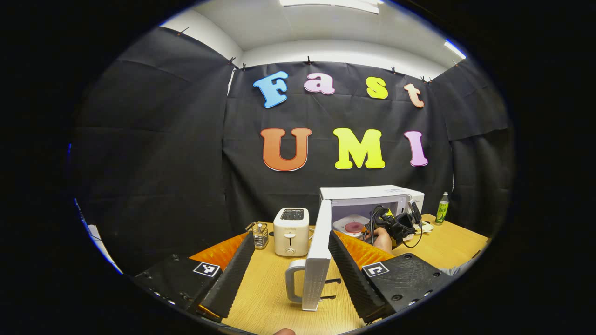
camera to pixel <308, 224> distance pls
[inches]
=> 19 in
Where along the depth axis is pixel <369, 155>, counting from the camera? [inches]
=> 35 in
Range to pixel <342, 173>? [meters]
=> 0.89 m
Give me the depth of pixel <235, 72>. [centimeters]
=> 93 cm
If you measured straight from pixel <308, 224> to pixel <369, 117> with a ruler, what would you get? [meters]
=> 0.90 m
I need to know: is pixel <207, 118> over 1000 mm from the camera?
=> no
